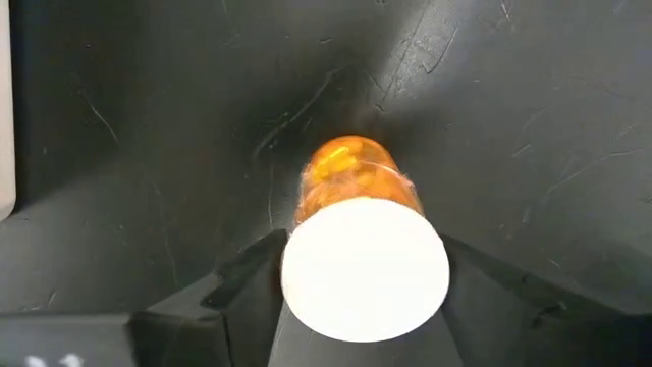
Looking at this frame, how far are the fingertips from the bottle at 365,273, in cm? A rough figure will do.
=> 3
